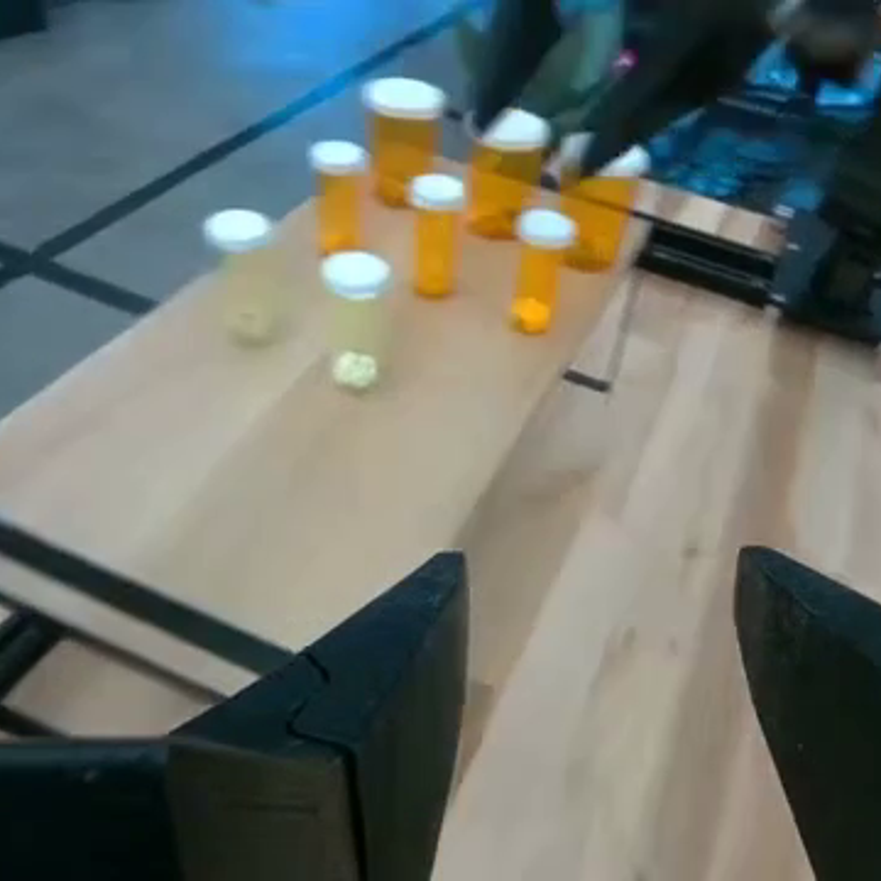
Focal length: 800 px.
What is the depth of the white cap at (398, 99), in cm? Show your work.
Actual span ≈ 4.7 cm
Edges: (363, 99), (444, 99)
Span in pixels = 444 - 363 = 81 px
Depth = focal length × actual span / span in pixels = 800 × 4.7 / 81 = 46.4 cm
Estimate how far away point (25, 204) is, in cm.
222.5
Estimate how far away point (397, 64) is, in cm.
329.1
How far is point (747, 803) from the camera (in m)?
0.41
